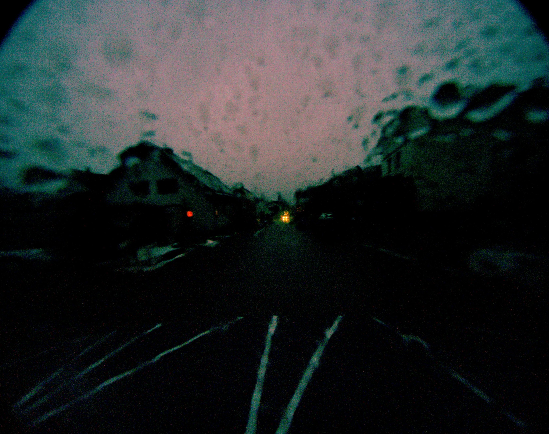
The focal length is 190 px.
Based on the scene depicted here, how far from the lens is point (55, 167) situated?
30.2 meters

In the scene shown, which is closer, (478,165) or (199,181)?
(478,165)

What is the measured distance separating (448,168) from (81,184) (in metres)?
46.7

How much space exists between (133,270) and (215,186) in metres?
17.0

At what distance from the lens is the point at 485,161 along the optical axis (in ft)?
36.2

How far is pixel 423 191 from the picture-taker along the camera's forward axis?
11.7 m

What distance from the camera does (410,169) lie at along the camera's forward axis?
12426mm

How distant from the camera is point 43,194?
31.2 m

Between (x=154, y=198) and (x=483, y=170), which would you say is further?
(x=154, y=198)

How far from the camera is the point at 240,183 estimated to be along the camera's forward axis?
51.4 m

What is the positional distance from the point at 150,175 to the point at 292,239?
14496mm

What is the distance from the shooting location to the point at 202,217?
1825cm

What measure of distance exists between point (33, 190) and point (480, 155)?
5376 cm

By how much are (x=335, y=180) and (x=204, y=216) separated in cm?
3892

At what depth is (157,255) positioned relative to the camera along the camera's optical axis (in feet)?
22.9

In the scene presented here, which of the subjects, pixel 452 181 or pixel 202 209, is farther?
pixel 202 209

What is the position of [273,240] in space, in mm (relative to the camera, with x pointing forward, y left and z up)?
(14571, 123, -1603)

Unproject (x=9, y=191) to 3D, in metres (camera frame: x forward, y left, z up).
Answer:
(33.41, 46.09, 4.79)

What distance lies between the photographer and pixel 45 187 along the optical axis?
3115 cm

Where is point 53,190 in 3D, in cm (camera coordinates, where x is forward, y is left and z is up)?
(3128, 3596, 468)

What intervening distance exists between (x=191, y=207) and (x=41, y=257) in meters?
11.9

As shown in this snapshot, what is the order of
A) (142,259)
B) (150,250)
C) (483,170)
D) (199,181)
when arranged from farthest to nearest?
(199,181) → (483,170) → (150,250) → (142,259)

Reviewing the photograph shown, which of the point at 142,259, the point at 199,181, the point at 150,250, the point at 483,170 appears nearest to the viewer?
the point at 142,259
